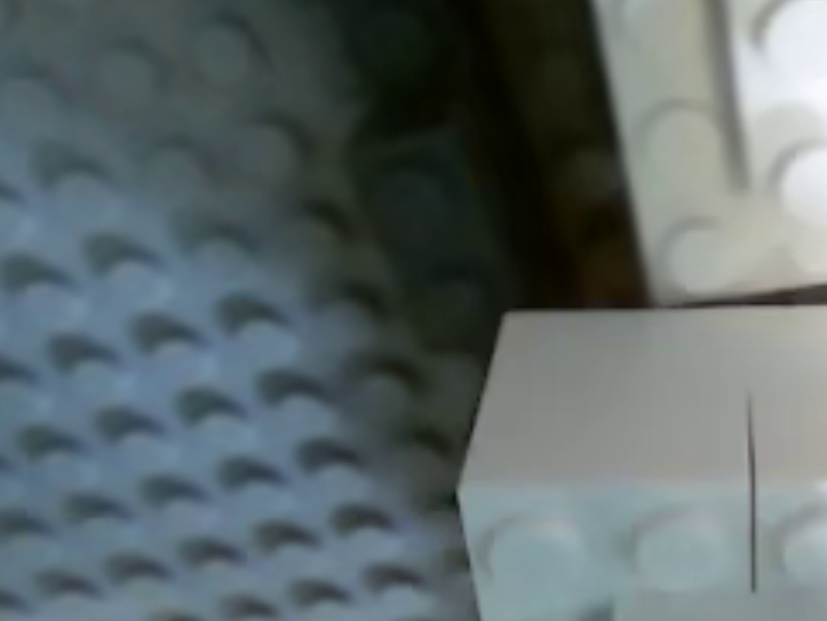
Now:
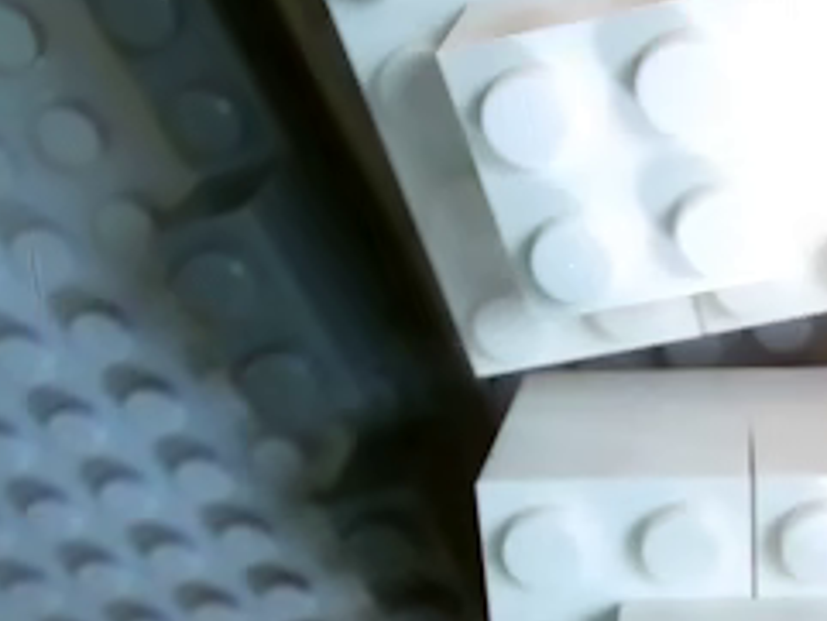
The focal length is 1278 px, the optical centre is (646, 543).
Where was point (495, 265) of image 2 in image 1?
[704, 194]
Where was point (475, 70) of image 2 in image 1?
out of view
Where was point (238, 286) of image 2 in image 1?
[438, 205]
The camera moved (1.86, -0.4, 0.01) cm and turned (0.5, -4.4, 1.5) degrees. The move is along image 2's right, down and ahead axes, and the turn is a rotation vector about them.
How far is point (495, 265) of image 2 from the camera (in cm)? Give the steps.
Same point in image 1: (704, 194)
Lens distortion: small
Without the rotation = (704, 194) rotated by (-0.5, 4.4, -1.5) degrees = (794, 201)
Shift in x = 794 - 495 = 299 px
Pixels from centre = 794 - 646 = 148 px
Depth = (focal length * move right - pixels from centre * move ahead) / shift = (1278 * 1.86 - 148 * 0.01) / 299 = (2377.08 - 1.48) / 299 = 2375.6 / 299 = 7.9 cm
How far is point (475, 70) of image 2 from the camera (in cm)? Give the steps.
Same point in image 1: out of view, so can't triangulate
Depth by eye: about 6.4 cm
